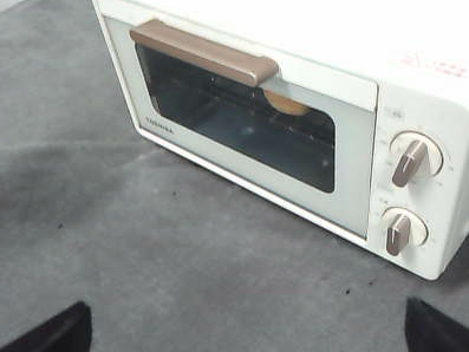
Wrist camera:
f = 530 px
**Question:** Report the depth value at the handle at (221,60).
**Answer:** 399 millimeters.

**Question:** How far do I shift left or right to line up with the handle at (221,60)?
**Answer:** 19 millimeters to the left.

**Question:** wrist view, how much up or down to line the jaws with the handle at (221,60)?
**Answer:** 18 millimeters up.

